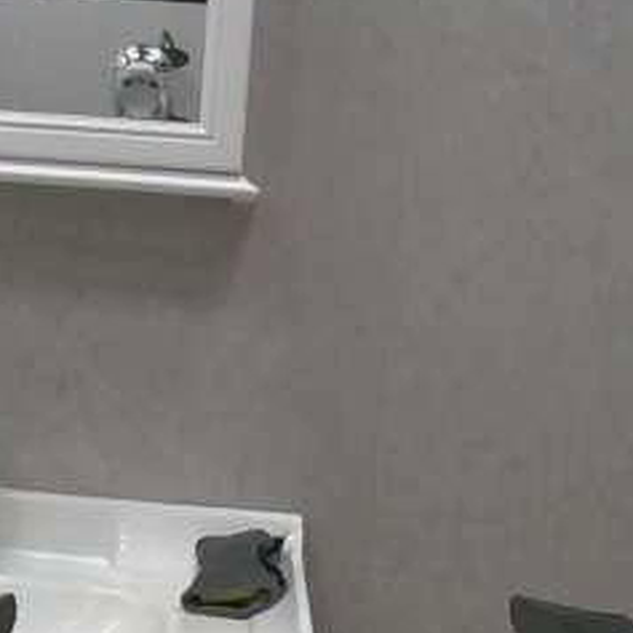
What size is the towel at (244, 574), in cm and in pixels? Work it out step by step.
Physical size ~ 9.6 cm
Opposite edges: (196, 574), (287, 574)
Size in pixels = 287 - 196 = 91 px
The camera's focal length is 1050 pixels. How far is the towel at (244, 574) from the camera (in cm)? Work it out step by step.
Distance = focal length * physical size / size in pixels = 1050 * 9.6 / 91 = 110.8 cm
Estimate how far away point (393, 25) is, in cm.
116.9
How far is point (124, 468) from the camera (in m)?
1.25
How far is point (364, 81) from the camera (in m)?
1.18
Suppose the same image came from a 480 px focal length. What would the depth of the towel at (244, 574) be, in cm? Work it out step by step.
Distance = focal length * physical size / size in pixels = 480 * 9.6 / 91 = 50.6 cm
